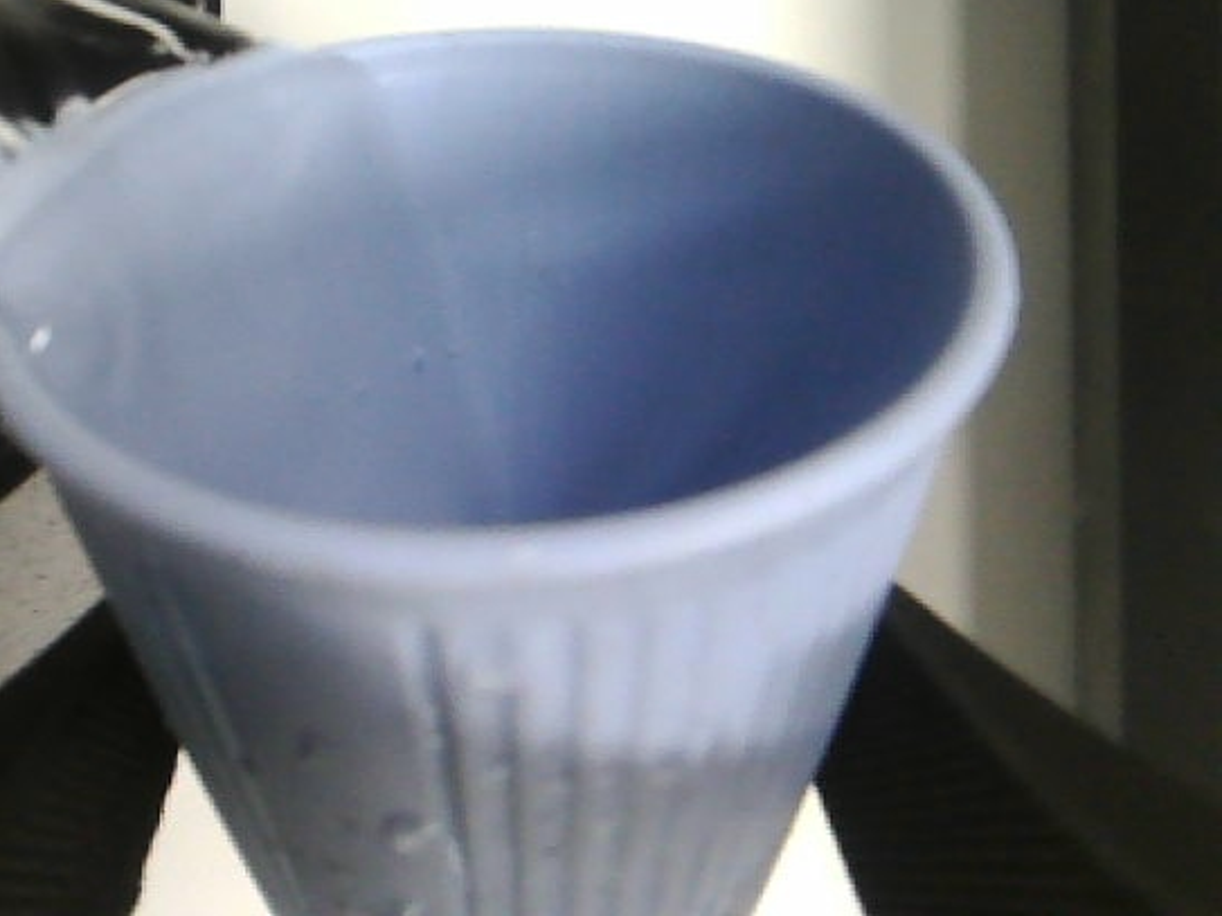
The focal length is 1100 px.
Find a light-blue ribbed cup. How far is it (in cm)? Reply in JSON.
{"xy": [489, 392], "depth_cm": 12.7}
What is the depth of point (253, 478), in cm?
11.7
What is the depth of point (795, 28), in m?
0.333
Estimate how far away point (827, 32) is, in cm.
33.2
